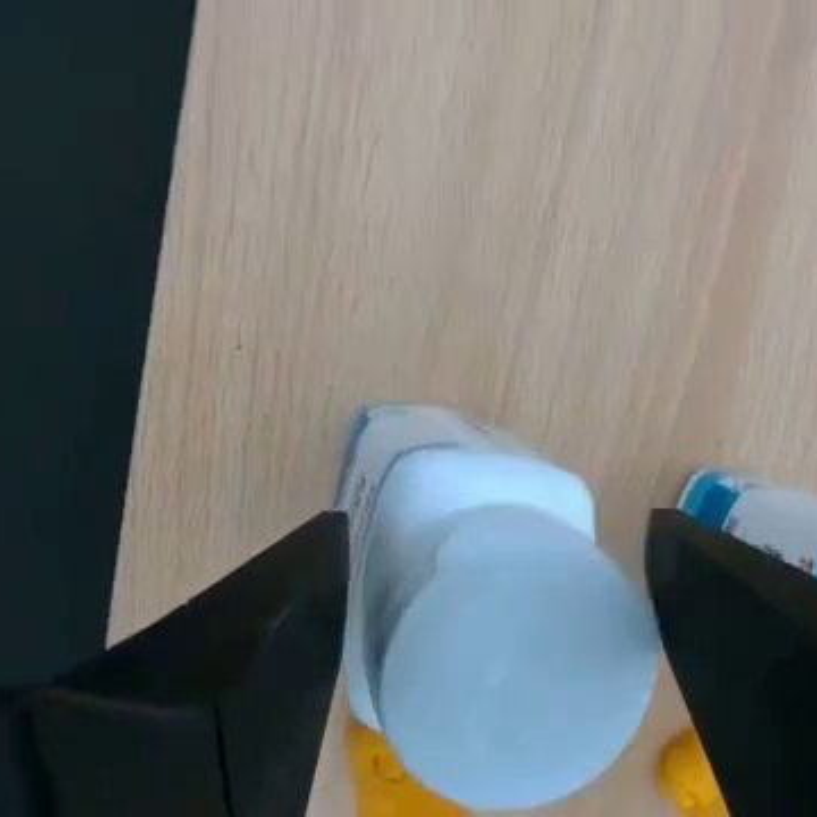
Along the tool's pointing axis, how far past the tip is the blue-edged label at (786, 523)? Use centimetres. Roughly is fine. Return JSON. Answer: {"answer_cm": 4}
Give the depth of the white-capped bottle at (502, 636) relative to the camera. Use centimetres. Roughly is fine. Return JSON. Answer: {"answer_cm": 9}
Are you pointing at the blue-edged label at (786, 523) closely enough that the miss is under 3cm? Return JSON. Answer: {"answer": false}
